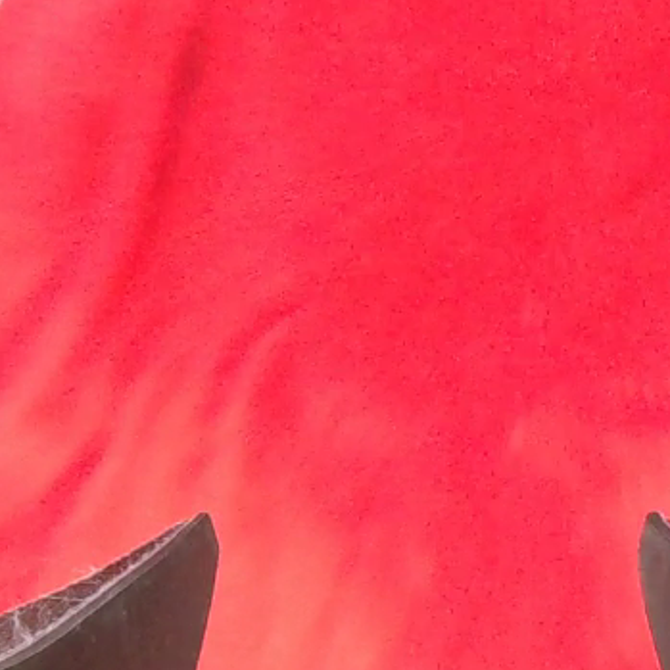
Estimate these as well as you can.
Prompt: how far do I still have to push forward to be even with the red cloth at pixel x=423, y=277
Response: Approx. 80 mm

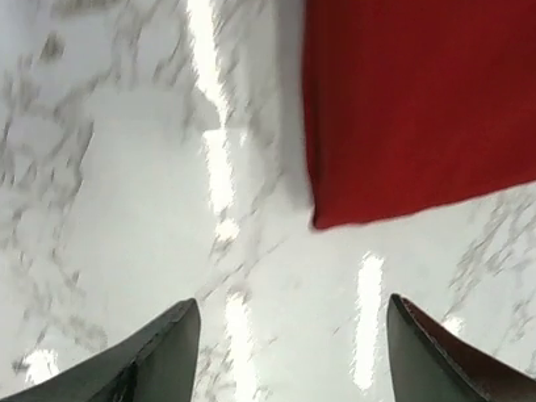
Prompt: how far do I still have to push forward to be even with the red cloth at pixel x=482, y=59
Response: Approx. 105 mm

